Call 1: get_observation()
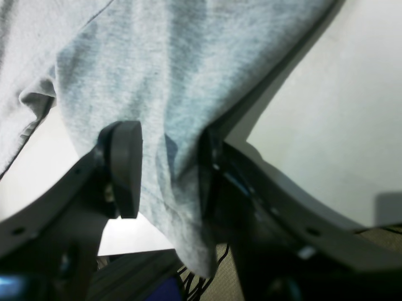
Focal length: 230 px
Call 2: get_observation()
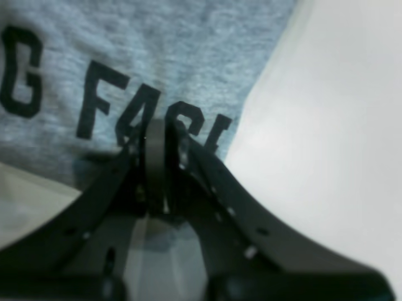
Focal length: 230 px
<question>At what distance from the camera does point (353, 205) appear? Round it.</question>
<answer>The camera is 0.12 m from point (353, 205).</answer>
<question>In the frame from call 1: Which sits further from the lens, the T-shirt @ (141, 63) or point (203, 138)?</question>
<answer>That's the T-shirt @ (141, 63).</answer>
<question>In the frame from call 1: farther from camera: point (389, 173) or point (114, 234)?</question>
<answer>The more distant is point (114, 234).</answer>
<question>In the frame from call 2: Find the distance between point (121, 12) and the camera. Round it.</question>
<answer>It's 0.11 m away.</answer>
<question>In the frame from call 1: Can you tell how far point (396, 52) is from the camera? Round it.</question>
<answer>0.08 m from the camera.</answer>
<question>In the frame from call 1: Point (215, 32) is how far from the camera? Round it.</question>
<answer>Depth: 0.10 m.</answer>
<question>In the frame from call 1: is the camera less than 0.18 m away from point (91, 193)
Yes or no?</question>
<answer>Yes</answer>
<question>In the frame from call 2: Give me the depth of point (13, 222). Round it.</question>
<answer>Its depth is about 0.11 m.</answer>
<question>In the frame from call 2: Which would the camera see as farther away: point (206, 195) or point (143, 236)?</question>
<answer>Point (143, 236) lies farther out.</answer>
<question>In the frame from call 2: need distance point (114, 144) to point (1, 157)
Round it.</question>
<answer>About 0.06 m apart.</answer>
